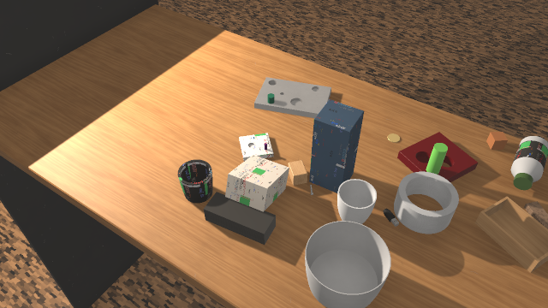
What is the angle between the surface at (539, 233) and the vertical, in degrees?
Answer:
Around 2 degrees
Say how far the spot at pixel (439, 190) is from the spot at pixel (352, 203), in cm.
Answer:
Around 15.5 cm
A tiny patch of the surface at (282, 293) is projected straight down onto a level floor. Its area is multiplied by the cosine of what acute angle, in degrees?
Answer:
Around 0 degrees
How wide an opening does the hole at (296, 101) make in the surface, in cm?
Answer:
Around 2.7 cm
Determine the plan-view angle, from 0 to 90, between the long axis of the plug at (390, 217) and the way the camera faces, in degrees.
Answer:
Around 25 degrees
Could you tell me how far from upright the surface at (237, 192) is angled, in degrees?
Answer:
Around 21 degrees
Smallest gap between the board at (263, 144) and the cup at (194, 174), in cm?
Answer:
Around 8.4 cm
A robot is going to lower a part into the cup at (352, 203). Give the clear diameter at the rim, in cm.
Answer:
Around 5.9 cm
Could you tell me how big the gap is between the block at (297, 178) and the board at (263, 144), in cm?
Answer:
Around 4.8 cm
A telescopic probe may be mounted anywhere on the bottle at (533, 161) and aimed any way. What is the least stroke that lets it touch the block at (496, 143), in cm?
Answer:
Around 2.2 cm
